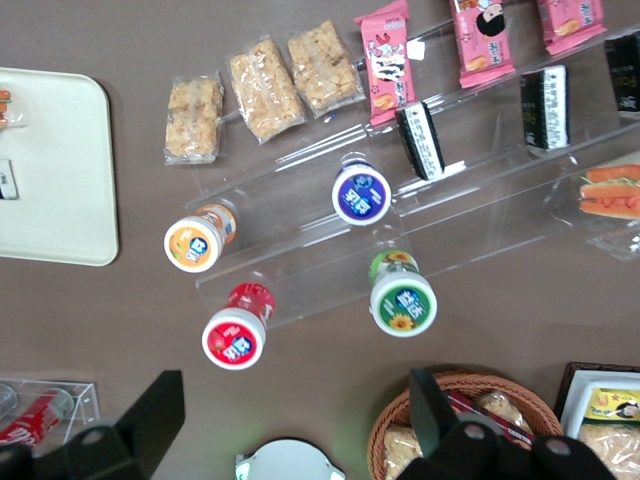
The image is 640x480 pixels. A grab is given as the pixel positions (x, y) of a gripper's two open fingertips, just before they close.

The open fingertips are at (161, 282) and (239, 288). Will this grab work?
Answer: No

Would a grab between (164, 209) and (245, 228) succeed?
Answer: Yes

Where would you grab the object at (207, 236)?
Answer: [[178, 209], [225, 265]]

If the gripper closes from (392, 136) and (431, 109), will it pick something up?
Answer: Yes

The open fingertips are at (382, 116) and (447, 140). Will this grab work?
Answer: Yes

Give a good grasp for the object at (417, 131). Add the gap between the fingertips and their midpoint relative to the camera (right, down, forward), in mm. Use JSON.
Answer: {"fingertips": [[394, 151], [442, 131]], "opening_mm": 51, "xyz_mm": [96, -102, 396]}

